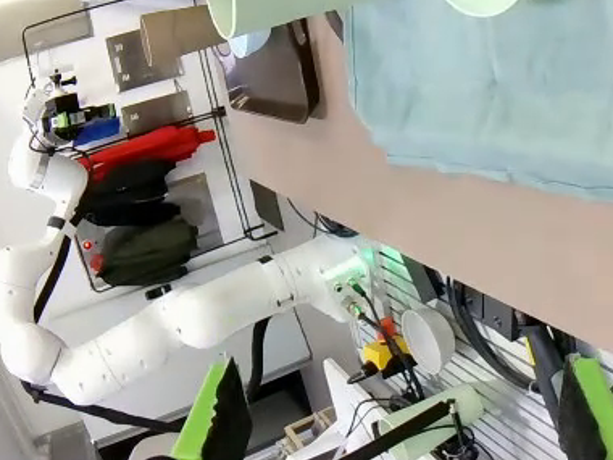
How far apart, point to point, are the spot at (129, 297) and the spot at (26, 422)? I need it in m.

approx. 1.45 m

The spot at (115, 184) is less than 10 m from camera, true? True or false?

true

How far is the spot at (115, 184) to the spot at (313, 149)? I need it in m.

approx. 3.71 m

How much distance separates the camera from the spot at (129, 297)? I need it in m.

approx. 4.65 m

Give me the depth of the spot at (10, 455). I need it in m.

approx. 3.93 m

What depth would a depth sensor at the camera report for the spot at (313, 149)? I need it in m.

approx. 0.82 m

